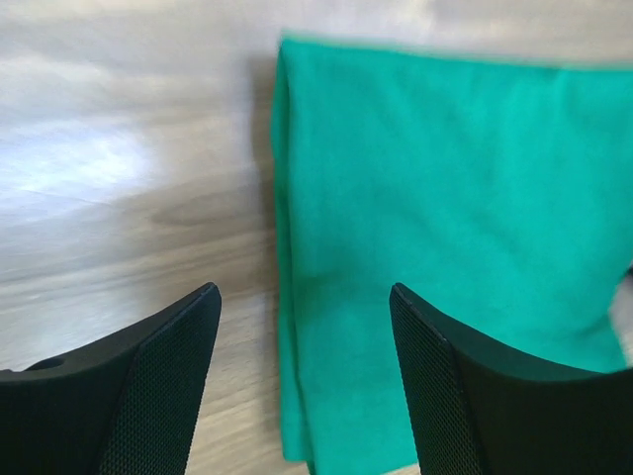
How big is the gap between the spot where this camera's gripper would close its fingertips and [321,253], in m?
0.03

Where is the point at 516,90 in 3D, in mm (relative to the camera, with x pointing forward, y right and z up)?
(200, 103, 79)

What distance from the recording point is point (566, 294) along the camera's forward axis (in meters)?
0.24

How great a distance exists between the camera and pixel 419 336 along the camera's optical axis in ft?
0.34

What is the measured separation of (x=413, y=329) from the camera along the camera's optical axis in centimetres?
11.1

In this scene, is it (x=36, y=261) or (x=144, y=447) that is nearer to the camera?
(x=144, y=447)

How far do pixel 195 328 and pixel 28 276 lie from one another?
8.5 centimetres

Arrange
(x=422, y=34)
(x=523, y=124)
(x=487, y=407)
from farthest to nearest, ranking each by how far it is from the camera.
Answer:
(x=523, y=124) → (x=422, y=34) → (x=487, y=407)

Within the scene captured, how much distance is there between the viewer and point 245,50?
15.8 centimetres

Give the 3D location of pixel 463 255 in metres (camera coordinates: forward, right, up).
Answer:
(0.210, 0.079, -0.007)

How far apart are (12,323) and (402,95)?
7.53 inches

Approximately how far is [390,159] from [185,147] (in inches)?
3.61

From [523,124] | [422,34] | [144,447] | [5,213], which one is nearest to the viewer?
[144,447]

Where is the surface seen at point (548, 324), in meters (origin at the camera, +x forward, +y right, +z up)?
(0.242, 0.144, -0.051)

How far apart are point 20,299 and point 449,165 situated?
20.0cm

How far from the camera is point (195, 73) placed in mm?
154

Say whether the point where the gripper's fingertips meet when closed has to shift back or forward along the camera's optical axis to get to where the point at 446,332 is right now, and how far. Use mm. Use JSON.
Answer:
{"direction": "back", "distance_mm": 56}

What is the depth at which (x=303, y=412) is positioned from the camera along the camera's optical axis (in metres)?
0.20

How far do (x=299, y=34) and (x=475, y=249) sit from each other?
0.14m

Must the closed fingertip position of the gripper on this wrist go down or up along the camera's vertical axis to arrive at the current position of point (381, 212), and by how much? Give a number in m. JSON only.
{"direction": "up", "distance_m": 0.033}

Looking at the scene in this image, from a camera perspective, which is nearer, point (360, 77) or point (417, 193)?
point (360, 77)

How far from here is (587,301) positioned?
248mm

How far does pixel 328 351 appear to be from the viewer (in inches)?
7.63

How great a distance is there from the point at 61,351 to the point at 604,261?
0.31 metres

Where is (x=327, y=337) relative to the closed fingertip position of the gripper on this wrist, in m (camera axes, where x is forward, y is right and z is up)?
(0.043, 0.011, -0.029)

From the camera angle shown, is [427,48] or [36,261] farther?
[427,48]

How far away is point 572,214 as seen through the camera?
23.2 cm
